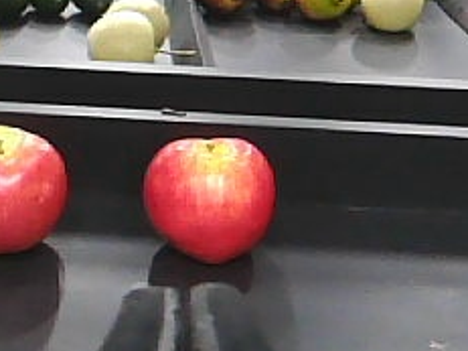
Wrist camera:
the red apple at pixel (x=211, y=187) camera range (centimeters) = 71
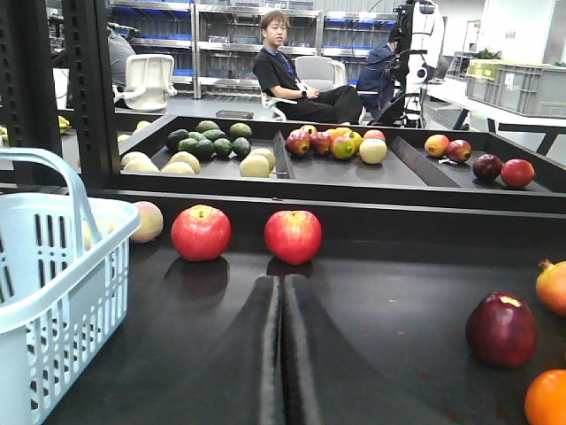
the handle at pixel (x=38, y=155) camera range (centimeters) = 46
